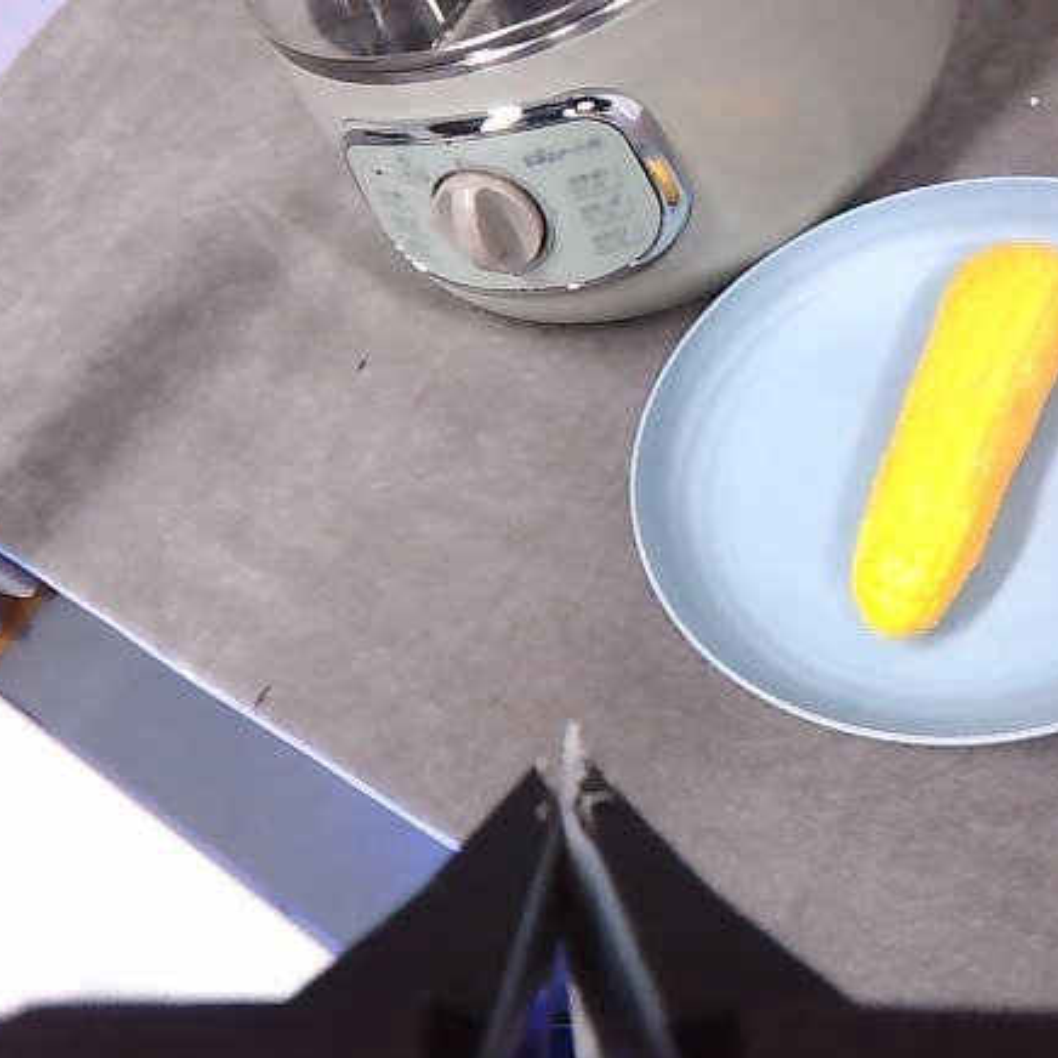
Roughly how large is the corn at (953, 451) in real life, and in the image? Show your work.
Real size ≈ 12.9 cm
Edge pixels: (881, 633), (1037, 243)
Apparent size = √((1037 − 881)² + (633 − 243)²) = 420 px
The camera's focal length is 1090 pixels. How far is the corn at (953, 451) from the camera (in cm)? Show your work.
Depth = focal length × real size / apparent size = 1090 × 12.9 / 420 = 33.5 cm
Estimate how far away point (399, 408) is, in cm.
46.5
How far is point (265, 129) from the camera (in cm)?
60.8
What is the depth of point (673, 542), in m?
0.364
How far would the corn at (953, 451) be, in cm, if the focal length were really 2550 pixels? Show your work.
Depth = focal length × real size / apparent size = 2550 × 12.9 / 420 = 78.3 cm
